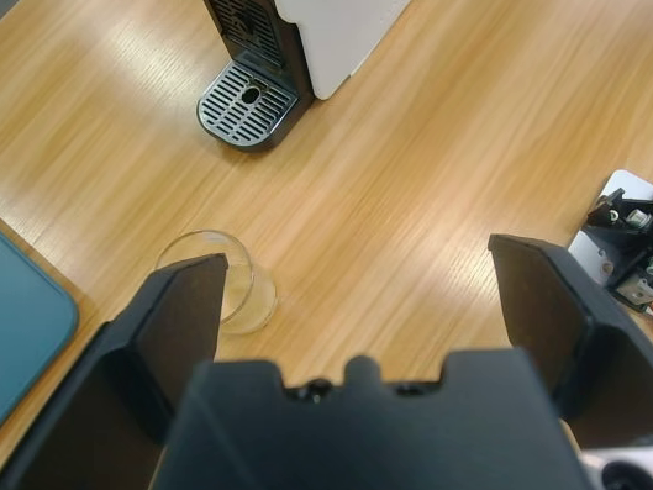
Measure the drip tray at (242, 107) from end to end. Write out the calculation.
Real size ≈ 7.4 cm
Edge pixels: (225, 141), (261, 76)
Size in pixels = sqrt((261 - 225)^2 + (141 - 76)^2) = 74 px
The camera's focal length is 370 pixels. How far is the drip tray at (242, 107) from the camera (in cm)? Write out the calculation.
Distance from the camera = focal length * real size / size in pixels = 370 * 7.4 / 74 = 37.0 cm
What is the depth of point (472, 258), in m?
0.336
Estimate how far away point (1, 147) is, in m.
0.382
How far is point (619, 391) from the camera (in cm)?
7.4
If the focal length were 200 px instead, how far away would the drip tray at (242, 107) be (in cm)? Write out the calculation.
Distance from the camera = focal length * real size / size in pixels = 200 * 7.4 / 74 = 20.0 cm
